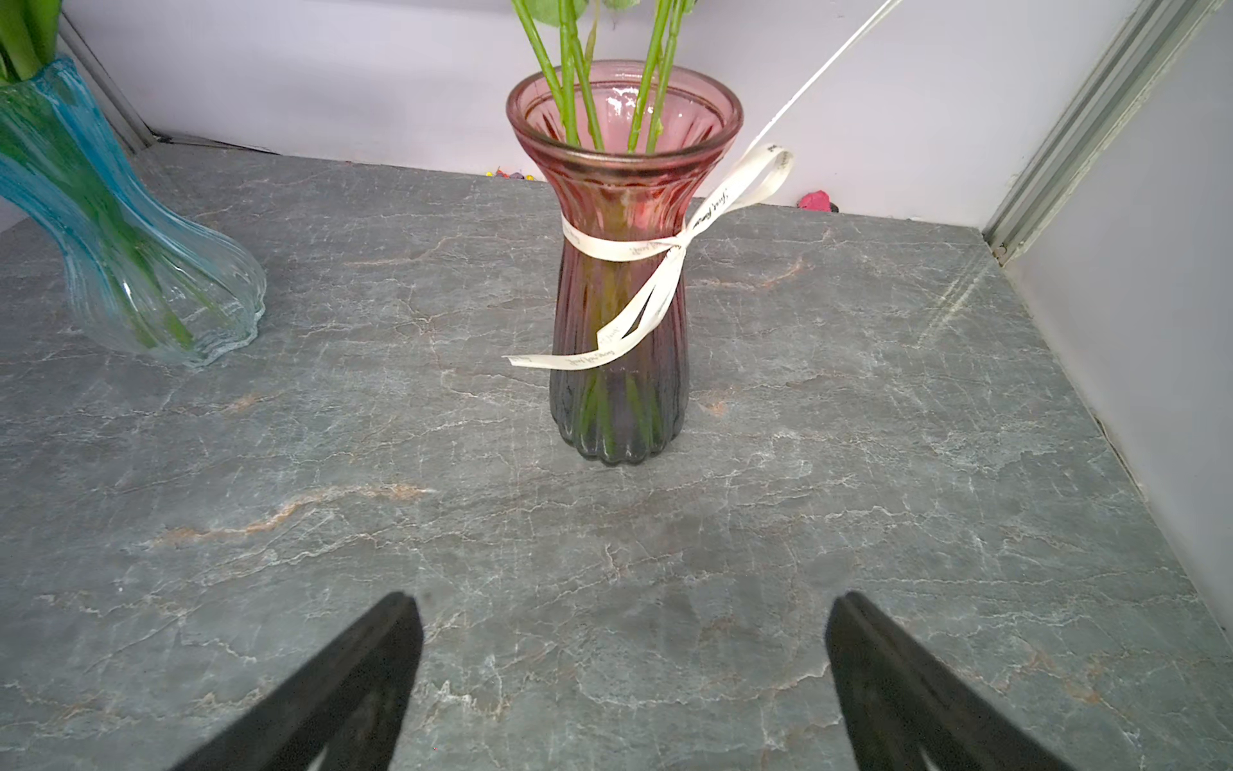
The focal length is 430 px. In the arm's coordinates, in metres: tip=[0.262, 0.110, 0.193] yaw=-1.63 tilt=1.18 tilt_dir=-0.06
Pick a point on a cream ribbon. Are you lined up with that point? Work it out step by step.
Cream ribbon: pixel (634, 250)
Spot straight below the gripper: (616, 713)
Error right in the picture ≈ 0.004 m
Error up in the picture ≈ 0.148 m
Picture right, in the arm's axes = (cos(yaw), sin(yaw)) = (cos(-1.63), sin(-1.63)) = (-0.059, -0.998)
Picture up, in the arm's axes = (-sin(yaw), cos(yaw)) = (0.998, -0.059)
Move = error right × picture right + error up × picture up = 0.004 × (-0.059, -0.998) + 0.148 × (0.998, -0.059) = (0.147, -0.013) m
Goal = tip + move = (0.262, 0.110) + (0.147, -0.013) = (0.409, 0.097) m
Length of the move = √(0.147² + (-0.013)²) = 0.148 m
Lined up (within 0.02 m)? 0.148 ≥ 0.02, so no
